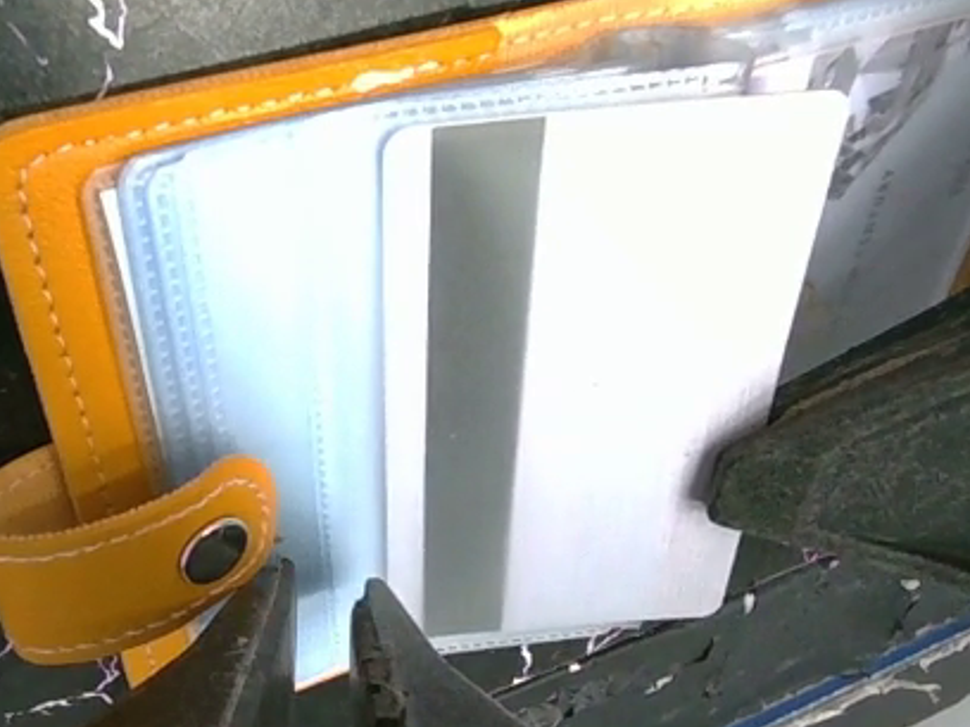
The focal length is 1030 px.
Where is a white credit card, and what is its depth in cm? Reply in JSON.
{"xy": [600, 229], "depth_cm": 12.3}
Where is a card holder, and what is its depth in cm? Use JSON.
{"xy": [89, 519], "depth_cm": 12.6}
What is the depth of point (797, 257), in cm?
13.0
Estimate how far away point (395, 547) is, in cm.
15.4
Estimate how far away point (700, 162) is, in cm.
12.0
